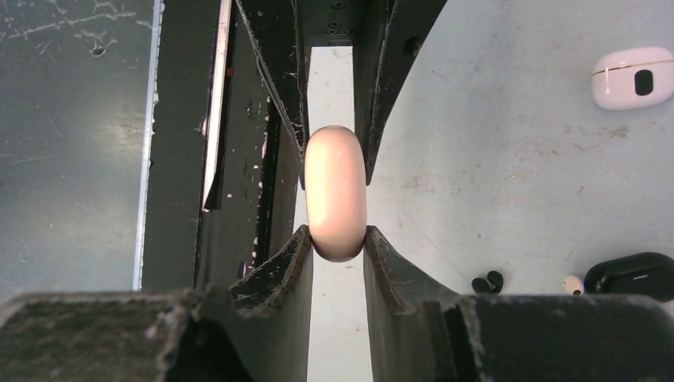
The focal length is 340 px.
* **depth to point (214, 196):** 33.3 cm
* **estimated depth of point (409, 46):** 13.5 cm
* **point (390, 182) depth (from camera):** 30.8 cm
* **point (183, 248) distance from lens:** 33.6 cm
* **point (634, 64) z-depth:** 25.3 cm
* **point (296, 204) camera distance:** 32.4 cm
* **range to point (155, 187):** 33.9 cm
